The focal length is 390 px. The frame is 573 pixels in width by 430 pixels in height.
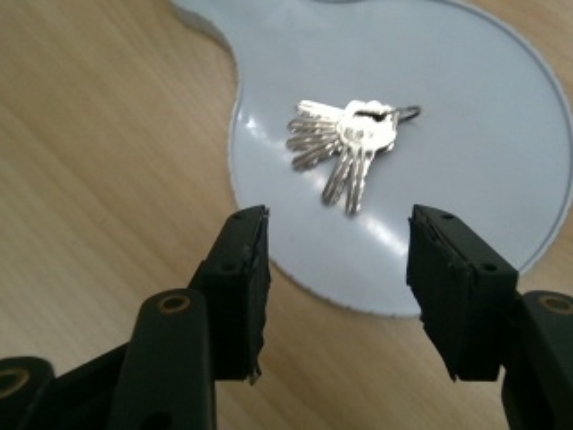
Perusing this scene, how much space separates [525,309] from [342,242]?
0.392 ft

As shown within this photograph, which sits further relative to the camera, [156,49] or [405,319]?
[156,49]

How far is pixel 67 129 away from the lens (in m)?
0.228

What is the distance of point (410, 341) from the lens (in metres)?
0.182

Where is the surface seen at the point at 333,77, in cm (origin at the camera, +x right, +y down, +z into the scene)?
(2.5, -7.2, 20.4)

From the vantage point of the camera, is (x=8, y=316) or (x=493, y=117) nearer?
(x=493, y=117)

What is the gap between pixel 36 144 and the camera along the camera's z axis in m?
0.229

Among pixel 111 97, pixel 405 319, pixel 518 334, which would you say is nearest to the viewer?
pixel 518 334

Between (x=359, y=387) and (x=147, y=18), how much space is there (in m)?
0.237

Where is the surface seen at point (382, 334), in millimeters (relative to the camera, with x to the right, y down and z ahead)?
(46, 57, 185)

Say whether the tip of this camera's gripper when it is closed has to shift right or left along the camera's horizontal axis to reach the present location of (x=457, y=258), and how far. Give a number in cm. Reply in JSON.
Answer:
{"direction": "right", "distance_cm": 2.0}

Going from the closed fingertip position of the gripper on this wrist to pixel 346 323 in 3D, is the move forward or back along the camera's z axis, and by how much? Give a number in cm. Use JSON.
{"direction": "forward", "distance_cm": 7.6}

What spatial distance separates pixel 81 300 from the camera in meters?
0.207

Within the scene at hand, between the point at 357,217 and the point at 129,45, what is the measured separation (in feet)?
0.555

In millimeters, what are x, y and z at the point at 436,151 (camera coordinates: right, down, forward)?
(74, -32, 189)

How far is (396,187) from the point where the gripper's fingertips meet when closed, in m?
0.088

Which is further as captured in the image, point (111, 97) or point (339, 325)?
point (111, 97)

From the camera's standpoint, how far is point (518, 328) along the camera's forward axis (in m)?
0.066

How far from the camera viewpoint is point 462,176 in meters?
0.185

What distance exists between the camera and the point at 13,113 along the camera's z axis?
234 millimetres

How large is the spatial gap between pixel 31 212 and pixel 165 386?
210 millimetres

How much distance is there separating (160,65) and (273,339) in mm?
166

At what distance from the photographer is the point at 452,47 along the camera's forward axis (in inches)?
7.82

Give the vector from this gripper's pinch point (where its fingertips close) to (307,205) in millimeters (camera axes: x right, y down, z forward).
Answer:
(-4, -11, 78)

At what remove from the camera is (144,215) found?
0.694 feet

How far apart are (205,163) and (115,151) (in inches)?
2.06

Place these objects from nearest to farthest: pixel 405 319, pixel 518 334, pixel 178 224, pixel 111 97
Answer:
pixel 518 334 < pixel 405 319 < pixel 178 224 < pixel 111 97
